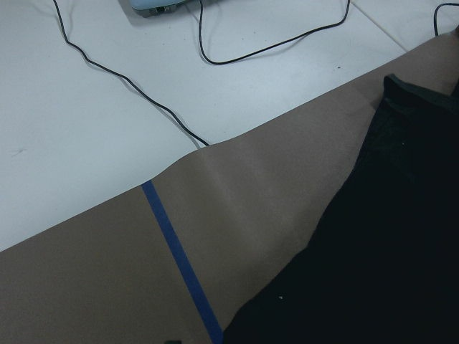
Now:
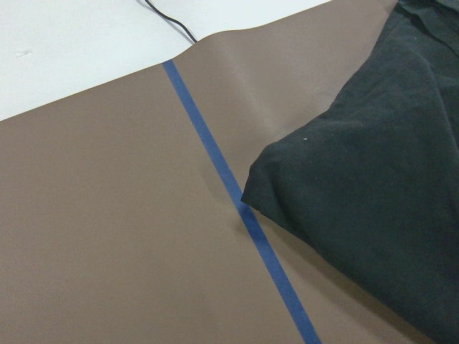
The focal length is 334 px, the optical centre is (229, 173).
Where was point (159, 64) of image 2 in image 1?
[139, 186]
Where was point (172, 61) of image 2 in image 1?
[151, 182]
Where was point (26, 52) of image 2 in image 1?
[20, 150]
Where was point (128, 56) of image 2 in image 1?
[118, 148]
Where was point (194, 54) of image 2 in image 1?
[172, 175]
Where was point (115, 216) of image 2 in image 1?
out of view
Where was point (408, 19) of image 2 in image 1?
[395, 119]
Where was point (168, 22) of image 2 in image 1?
[158, 108]
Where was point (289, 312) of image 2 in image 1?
out of view
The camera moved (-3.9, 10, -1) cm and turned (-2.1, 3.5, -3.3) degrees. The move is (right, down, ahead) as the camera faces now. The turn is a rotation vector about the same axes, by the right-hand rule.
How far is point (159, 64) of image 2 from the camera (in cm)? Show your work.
In image 1: (139, 186)
Lens distortion: small
With the camera's turn undone = (139, 186) rotated by (2.1, -3.5, 3.3) degrees = (117, 168)
Shift in y = 168 - 64 = 104 px
Pixels from centre = 168 - 173 = -5 px
Depth = (focal length · move down - pixels from centre · move ahead) / shift = (334 · 10 - (-5) · (-1)) / 104 = (3340 - 5) / 104 = 3335 / 104 = 32.1 cm
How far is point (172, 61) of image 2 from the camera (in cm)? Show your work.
In image 1: (151, 182)
Lens distortion: small
With the camera's turn undone = (151, 182) rotated by (2.1, -3.5, 3.3) degrees = (129, 165)
Shift in y = 165 - 61 = 104 px
Pixels from centre = 165 - 173 = -8 px
Depth = (focal length · move down - pixels from centre · move ahead) / shift = (334 · 10 - (-8) · (-1)) / 104 = (3340 - 8) / 104 = 3332 / 104 = 32.0 cm
